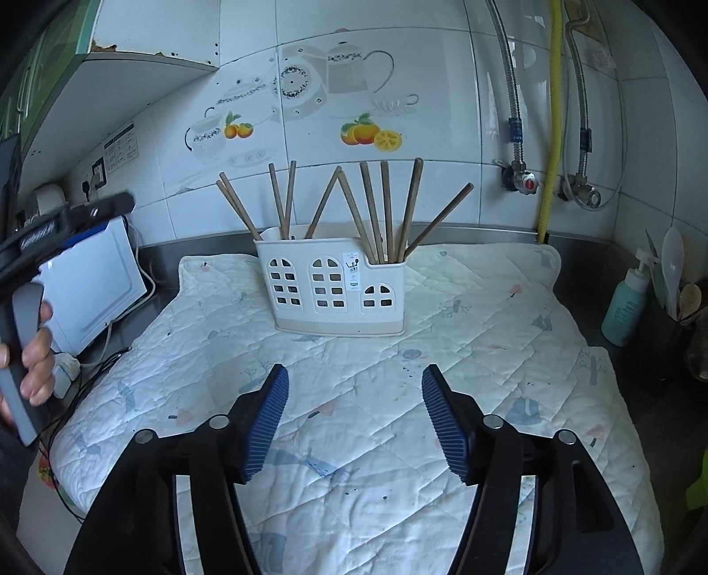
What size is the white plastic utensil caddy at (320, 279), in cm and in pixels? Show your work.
Physical size ≈ 18.6 cm
Opposite edges: (265, 279), (404, 279)
Size in the image = 404 - 265 = 139 px
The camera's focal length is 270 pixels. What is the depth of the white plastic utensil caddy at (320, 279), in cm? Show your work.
Distance = focal length * physical size / size in the image = 270 * 18.6 / 139 = 36.1 cm
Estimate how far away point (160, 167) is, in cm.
45.5
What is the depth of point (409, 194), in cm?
23.7
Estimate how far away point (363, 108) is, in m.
0.360
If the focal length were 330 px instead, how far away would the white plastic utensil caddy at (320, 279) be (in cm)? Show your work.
Distance = focal length * physical size / size in the image = 330 * 18.6 / 139 = 44.2 cm
